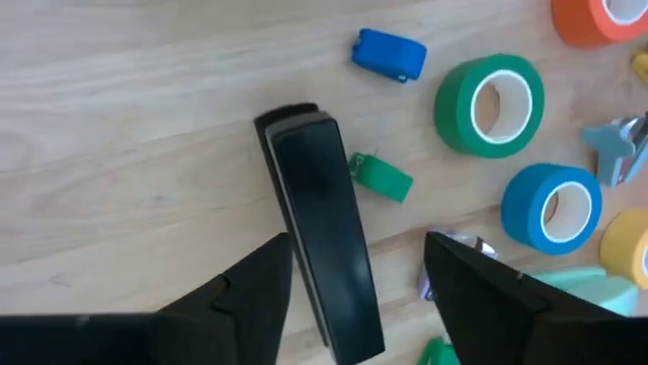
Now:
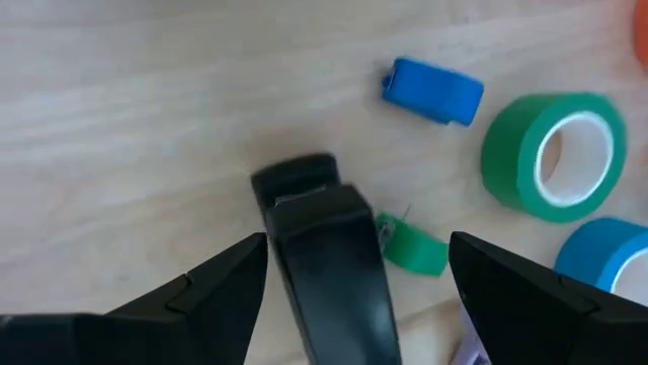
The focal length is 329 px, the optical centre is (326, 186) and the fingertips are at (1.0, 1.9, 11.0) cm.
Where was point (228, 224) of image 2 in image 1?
[237, 158]
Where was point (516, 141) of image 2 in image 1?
[455, 92]
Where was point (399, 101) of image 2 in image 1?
[363, 62]
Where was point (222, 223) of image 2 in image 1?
[232, 157]
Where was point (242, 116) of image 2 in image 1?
[244, 75]
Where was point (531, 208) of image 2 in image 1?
[470, 146]
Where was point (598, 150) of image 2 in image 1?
[521, 100]
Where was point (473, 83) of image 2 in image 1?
[417, 45]
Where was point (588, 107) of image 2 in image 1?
[509, 66]
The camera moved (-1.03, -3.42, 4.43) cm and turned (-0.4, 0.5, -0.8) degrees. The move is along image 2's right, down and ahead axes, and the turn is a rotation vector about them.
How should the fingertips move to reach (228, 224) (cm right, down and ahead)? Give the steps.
Match in image 1: (237, 158)
Lens distortion: small
Without the rotation = (237, 158) rotated by (0.4, -0.5, 0.8) degrees = (234, 154)
Shift in y = 154 - 224 = -70 px
Pixels from centre = 154 - 186 = -32 px
Depth = (focal length × move down - pixels from centre × move ahead) / shift = (329 × (-3.42) - (-32) × 4.43) / (-70) = (-1125.18 - (-141.76)) / (-70) = -983.42 / (-70) = 14.0 cm
Right of the camera = (x - centre x) × depth / focal length = (228 - 326) × 14.0 / 329 = -4.2 cm
Down from the camera = (y - centre y) × depth / focal length = (224 - 186) × 14.0 / 329 = 1.6 cm
Offset = (right, down, depth) - fingertips = (-4.2, 1.6, 14.0) - (1.0, 1.9, 11.0) = (-5.2, -0.3, 3.0) cm
Between the fingers? no
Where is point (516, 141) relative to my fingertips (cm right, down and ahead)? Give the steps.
Match in image 1: (455, 92)
Lens distortion: small
Without the rotation = (455, 92) rotated by (0.4, -0.5, 0.8) degrees = (453, 92)
Shift in x = 453 - 516 = -63 px
Pixels from centre = 453 - 326 = 127 px
Depth = (focal length × move right - pixels from centre × move ahead) / shift = (329 × (-1.03) - 127 × 4.43) / (-63) = (-338.87 - 562.61) / (-63) = -901.48 / (-63) = 14.3 cm
Right of the camera = (x - centre x) × depth / focal length = (516 - 326) × 14.3 / 329 = 8.3 cm
Down from the camera = (y - centre y) × depth / focal length = (141 - 186) × 14.3 / 329 = -2.0 cm
Offset = (right, down, depth) - fingertips = (8.3, -2.0, 14.3) - (1.0, 1.9, 11.0) = (7.3, -3.9, 3.3) cm
Between the fingers? no
